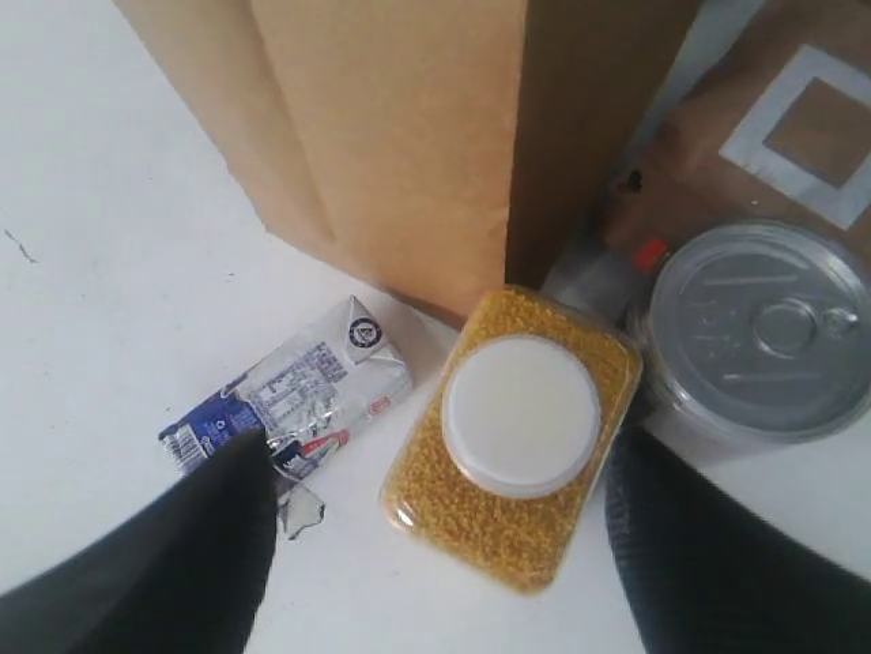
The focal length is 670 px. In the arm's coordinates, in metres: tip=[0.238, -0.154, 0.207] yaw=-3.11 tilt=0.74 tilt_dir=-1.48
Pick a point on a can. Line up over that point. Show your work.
Can: at (756, 334)
Going straight down, the gripper lands at: (455, 508)
Error right in the picture ≈ 0.097 m
Error up in the picture ≈ 0.055 m
Picture right, in the arm's axes = (cos(yaw), sin(yaw)) = (cos(-3.11), sin(-3.11)) = (-1.000, -0.032)
Picture up, in the arm's axes = (-sin(yaw), cos(yaw)) = (0.032, -1.000)
Move = error right × picture right + error up × picture up = 0.097 × (-1.000, -0.032) + 0.055 × (0.032, -1.000) = (-0.095, -0.058) m
New position = tip + move = (0.238, -0.154) + (-0.095, -0.058) = (0.143, -0.212) m
Length of the move = √((-0.095)² + (-0.058)²) = 0.111 m
Lined up before the move (within 0.02 m)? 0.111 ≥ 0.02, so no
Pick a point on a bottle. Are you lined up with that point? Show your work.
Bottle: at (513, 436)
Going straight down, the gripper lands at: (455, 508)
Error right in the picture ≈ 0.016 m
Error up in the picture ≈ 0.015 m
Picture right, in the arm's axes = (cos(yaw), sin(yaw)) = (cos(-3.11), sin(-3.11)) = (-1.000, -0.032)
Picture up, in the arm's axes = (-sin(yaw), cos(yaw)) = (0.032, -1.000)
Move = error right × picture right + error up × picture up = 0.016 × (-1.000, -0.032) + 0.015 × (0.032, -1.000) = (-0.016, -0.016) m
New position = tip + move = (0.238, -0.154) + (-0.016, -0.016) = (0.222, -0.170) m
Length of the move = √((-0.016)² + (-0.016)²) = 0.023 m
Lined up (within 0.02 m)? 0.023 ≥ 0.02, so no
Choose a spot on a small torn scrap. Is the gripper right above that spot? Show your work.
Small torn scrap: at (301, 506)
Going straight down, the gripper lands at: (455, 508)
Error right in the picture ≈ -0.076 m
Error up in the picture ≈ 0.012 m
Picture right, in the arm's axes = (cos(yaw), sin(yaw)) = (cos(-3.11), sin(-3.11)) = (-1.000, -0.032)
Picture up, in the arm's axes = (-sin(yaw), cos(yaw)) = (0.032, -1.000)
Move = error right × picture right + error up × picture up = -0.076 × (-1.000, -0.032) + 0.012 × (0.032, -1.000) = (0.076, -0.010) m
New position = tip + move = (0.238, -0.154) + (0.076, -0.010) = (0.314, -0.164) m
Length of the move = √(0.076² + (-0.010)²) = 0.077 m
Lined up (within 0.02 m)? 0.077 ≥ 0.02, so no
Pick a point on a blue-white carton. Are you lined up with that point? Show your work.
Blue-white carton: at (293, 395)
Going straight down, the gripper lands at: (455, 508)
Error right in the picture ≈ -0.070 m
Error up in the picture ≈ 0.053 m
Picture right, in the arm's axes = (cos(yaw), sin(yaw)) = (cos(-3.11), sin(-3.11)) = (-1.000, -0.032)
Picture up, in the arm's axes = (-sin(yaw), cos(yaw)) = (0.032, -1.000)
Move = error right × picture right + error up × picture up = -0.070 × (-1.000, -0.032) + 0.053 × (0.032, -1.000) = (0.072, -0.051) m
New position = tip + move = (0.238, -0.154) + (0.072, -0.051) = (0.310, -0.205) m
Length of the move = √(0.072² + (-0.051)²) = 0.088 m
Lined up (within 0.02 m)? 0.088 ≥ 0.02, so no
